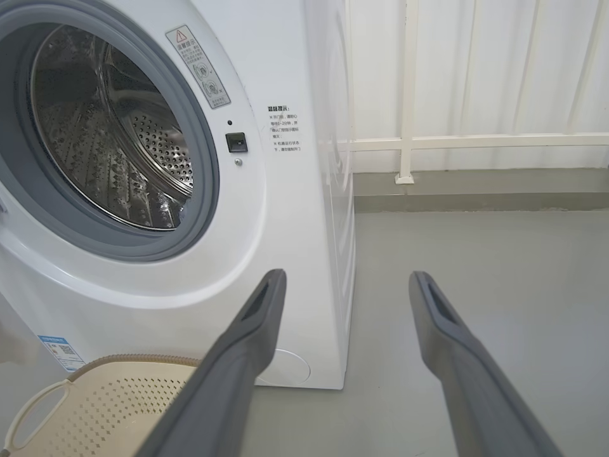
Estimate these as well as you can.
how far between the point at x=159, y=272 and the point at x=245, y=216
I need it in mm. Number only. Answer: 179
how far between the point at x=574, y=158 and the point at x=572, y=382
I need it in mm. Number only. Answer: 929
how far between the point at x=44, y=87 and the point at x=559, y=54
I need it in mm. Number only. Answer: 1243
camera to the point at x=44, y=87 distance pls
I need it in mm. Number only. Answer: 471
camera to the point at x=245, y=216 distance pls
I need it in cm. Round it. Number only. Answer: 40
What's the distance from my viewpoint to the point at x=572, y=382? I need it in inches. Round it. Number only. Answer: 19
